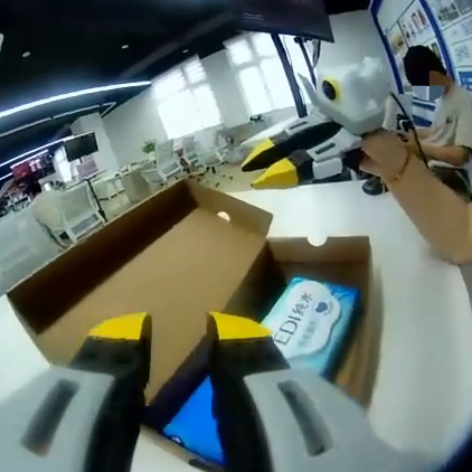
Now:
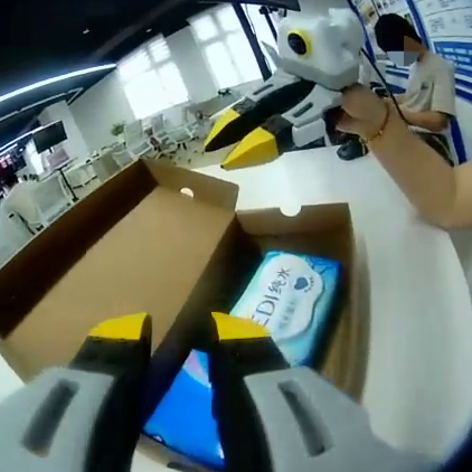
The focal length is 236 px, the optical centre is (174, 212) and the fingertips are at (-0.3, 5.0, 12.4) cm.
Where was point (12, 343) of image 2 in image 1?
[45, 341]
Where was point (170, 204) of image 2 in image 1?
[207, 226]
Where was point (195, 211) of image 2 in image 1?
[230, 235]
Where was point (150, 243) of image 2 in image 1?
[187, 261]
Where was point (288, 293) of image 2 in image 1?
[309, 315]
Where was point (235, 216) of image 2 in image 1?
[266, 243]
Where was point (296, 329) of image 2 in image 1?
[314, 347]
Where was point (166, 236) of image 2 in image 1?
[202, 256]
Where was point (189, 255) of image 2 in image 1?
[223, 275]
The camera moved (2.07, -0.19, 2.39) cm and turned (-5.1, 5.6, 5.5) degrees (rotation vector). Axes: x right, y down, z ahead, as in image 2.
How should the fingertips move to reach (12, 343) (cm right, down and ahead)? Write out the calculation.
Same point in image 1: (45, 341)
Lens distortion: too large to triangulate
Depth by eye ≈ 16.1 cm
Right of the camera ≈ -15.7 cm
Down from the camera ≈ 12.7 cm
Offset = (right, down, depth) − fingertips = (-15.7, 12.7, 16.1) − (-0.3, 5.0, 12.4) = (-15.4, 7.7, 3.7) cm
Would the fingertips close on that exact spot? no
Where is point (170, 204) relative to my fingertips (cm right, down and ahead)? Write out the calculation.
Same point in image 1: (207, 226)
Lens distortion: small
Corrected for the turn = (207, 226) rotated by (5.1, -5.6, -5.5) degrees = (184, 203)
Parallax in x = 184 − 170 = 14 px
Pixels from centre = 184 − 174 = 10 px
Depth = (focal length × move right − pixels from centre × move ahead) / parallax = (236 × 2.07 − 10 × 2.39) / 14 = (488.52 − 23.9) / 14 = 464.62 / 14 = 33.2 cm
Right of the camera = (x − centre x) × depth / focal length = (170 − 174) × 33.2 / 236 = -0.6 cm
Down from the camera = (y − centre y) × depth / focal length = (204 − 212) × 33.2 / 236 = -1.1 cm
Offset = (right, down, depth) − fingertips = (-0.6, -1.1, 33.2) − (-0.3, 5.0, 12.4) = (-0.3, -6.1, 20.8) cm
Would the fingertips close on that exact spot? no
